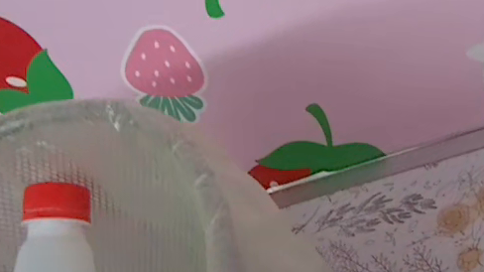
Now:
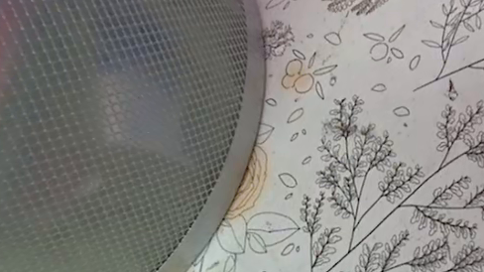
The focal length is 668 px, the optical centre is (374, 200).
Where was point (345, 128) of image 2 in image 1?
out of view
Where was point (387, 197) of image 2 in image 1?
out of view
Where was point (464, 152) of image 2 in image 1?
out of view
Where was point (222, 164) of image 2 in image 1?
out of view
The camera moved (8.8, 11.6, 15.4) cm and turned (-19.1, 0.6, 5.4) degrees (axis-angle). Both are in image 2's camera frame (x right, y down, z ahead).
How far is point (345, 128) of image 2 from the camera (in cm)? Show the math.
Same point in image 1: out of view, so can't triangulate
Depth ≈ 28.9 cm
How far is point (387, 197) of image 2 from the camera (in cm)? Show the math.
Same point in image 1: out of view, so can't triangulate
Depth ≈ 27.3 cm
